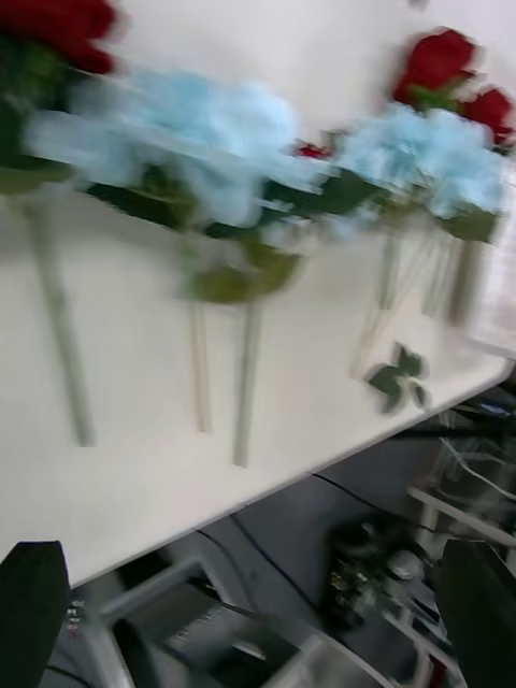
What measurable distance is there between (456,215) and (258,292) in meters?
0.296

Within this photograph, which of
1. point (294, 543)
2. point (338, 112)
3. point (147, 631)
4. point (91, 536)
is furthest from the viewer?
point (294, 543)

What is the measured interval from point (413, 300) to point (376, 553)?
200.7 centimetres

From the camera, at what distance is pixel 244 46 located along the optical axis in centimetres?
33.2

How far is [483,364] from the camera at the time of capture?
2.992 feet

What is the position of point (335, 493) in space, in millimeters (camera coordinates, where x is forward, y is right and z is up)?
(2153, 411, -767)

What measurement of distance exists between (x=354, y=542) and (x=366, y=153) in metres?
2.154

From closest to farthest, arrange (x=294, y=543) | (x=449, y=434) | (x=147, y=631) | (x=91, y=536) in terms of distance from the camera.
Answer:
(x=91, y=536) → (x=147, y=631) → (x=449, y=434) → (x=294, y=543)

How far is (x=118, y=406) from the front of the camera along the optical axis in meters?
0.332

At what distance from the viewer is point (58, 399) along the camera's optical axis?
298mm

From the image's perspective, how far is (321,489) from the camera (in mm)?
2062

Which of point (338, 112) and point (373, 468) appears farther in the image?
point (373, 468)

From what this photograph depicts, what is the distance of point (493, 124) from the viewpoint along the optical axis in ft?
1.786

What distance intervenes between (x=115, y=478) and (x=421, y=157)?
396mm

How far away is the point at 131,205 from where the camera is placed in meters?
0.286

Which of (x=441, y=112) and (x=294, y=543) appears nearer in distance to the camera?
(x=441, y=112)

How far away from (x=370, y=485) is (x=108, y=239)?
7.820 feet

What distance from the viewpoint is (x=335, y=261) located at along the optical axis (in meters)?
0.476

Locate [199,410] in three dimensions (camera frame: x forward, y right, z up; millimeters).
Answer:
(390, -52, -61)

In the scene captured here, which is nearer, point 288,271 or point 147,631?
point 288,271

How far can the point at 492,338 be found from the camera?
0.827 meters

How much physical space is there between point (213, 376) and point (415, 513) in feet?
9.945

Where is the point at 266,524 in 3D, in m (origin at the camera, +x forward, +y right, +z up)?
(1.847, 0.046, -0.791)
